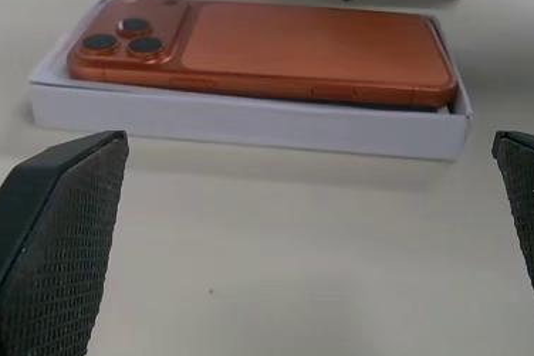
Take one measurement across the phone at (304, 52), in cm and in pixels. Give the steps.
Physical size ≈ 15.8 cm
Opposite edges: (79, 37), (449, 63)
Apparent size = √((449 - 79)² + (63 - 37)²) = 371 px
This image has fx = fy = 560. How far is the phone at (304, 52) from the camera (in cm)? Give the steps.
Depth = focal length × physical size / apparent size = 560 × 15.8 / 371 = 23.8 cm
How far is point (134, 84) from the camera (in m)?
0.23
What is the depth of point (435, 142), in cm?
21.9
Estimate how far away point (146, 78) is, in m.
0.23
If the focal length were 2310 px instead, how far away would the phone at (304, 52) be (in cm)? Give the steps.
Depth = focal length × physical size / apparent size = 2310 × 15.8 / 371 = 98.4 cm
